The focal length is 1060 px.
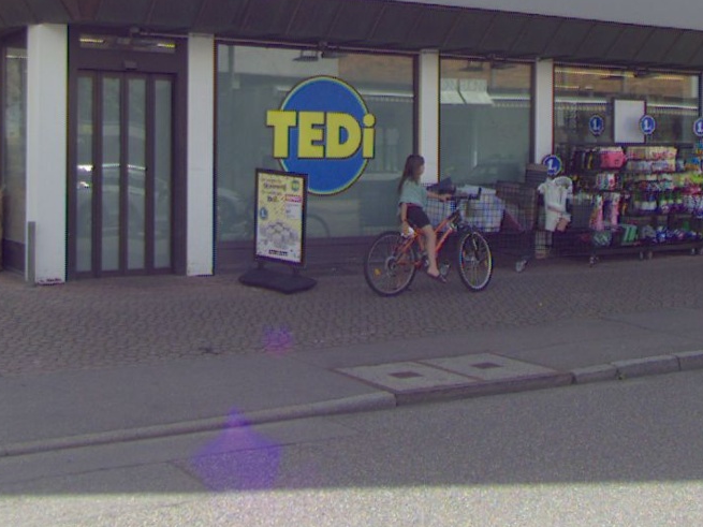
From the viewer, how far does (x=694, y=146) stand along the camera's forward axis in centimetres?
1537

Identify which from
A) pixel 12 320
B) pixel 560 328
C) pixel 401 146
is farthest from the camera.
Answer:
pixel 401 146

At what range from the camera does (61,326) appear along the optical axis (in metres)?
8.51

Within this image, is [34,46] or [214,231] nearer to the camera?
[34,46]

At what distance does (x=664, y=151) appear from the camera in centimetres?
1475

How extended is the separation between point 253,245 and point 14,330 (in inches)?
131

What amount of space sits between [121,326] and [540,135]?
23.9ft

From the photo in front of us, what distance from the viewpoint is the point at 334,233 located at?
12462 millimetres

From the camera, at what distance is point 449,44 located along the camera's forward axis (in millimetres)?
13175

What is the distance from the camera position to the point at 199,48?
11.2 metres

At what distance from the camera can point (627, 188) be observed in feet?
48.0

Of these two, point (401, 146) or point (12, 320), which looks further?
point (401, 146)

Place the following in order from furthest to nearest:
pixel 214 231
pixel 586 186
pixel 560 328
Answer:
pixel 586 186
pixel 214 231
pixel 560 328

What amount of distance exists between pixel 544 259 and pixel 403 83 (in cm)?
273

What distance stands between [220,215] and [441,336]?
141 inches

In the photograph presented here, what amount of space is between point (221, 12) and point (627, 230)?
649cm

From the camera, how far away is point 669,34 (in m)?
14.2

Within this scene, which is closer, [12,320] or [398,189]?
[12,320]

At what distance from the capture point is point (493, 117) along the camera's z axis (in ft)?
45.1

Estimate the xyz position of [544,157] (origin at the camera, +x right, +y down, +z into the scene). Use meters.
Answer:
(2.53, -1.36, 14.09)

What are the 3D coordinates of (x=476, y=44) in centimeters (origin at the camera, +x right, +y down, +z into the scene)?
(155, -264, 1325)

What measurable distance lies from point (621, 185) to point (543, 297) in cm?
431

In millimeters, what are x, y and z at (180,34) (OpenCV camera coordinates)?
(-1837, -2350, 11064)
